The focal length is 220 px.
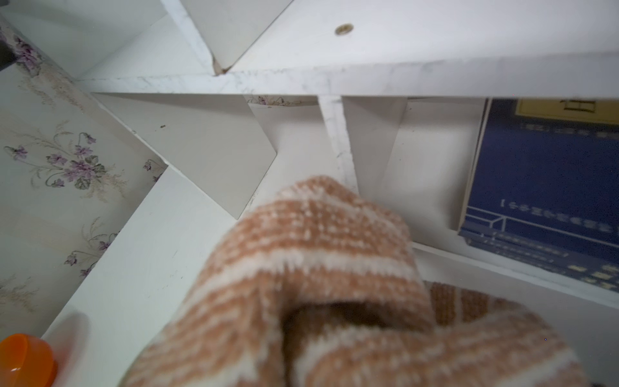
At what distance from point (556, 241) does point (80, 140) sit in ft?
2.236

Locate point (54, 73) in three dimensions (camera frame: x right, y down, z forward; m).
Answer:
(-0.467, -0.201, 0.393)

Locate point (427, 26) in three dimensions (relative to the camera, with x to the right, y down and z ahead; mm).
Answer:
(39, -52, 73)

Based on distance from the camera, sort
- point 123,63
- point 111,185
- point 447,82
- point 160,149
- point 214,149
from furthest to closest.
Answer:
point 111,185 → point 214,149 → point 160,149 → point 123,63 → point 447,82

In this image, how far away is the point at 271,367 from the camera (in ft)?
0.153

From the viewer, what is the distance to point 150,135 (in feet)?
0.801

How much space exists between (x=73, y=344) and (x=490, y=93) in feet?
1.891

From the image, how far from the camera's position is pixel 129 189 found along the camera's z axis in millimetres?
513

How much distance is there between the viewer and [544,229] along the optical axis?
0.394ft

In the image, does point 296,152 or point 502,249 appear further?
point 296,152

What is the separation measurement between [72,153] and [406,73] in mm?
612

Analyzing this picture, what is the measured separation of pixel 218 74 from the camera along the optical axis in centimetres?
10.6

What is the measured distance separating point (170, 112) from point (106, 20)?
0.085m

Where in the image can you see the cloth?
[321, 268]

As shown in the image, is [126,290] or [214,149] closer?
[214,149]

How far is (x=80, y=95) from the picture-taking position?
0.427 meters

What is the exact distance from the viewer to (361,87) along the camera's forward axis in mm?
80

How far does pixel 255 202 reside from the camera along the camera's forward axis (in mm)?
392
